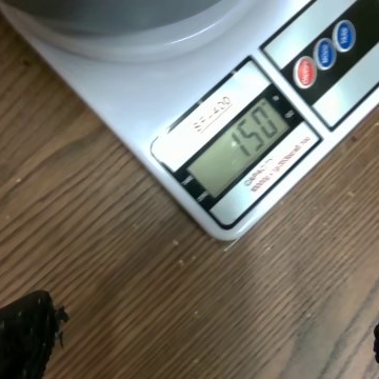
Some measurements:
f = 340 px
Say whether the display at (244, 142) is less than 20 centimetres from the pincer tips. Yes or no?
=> yes
